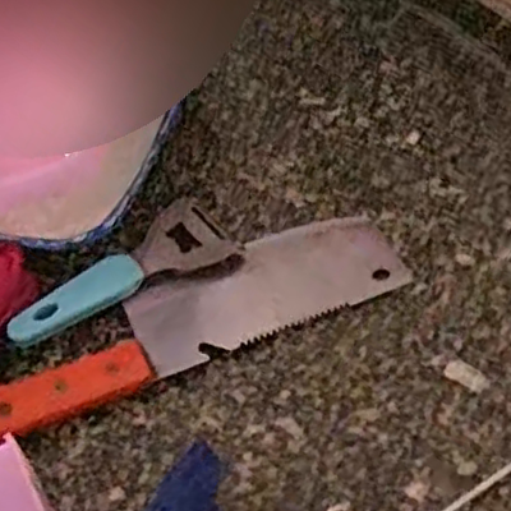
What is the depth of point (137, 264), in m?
0.501
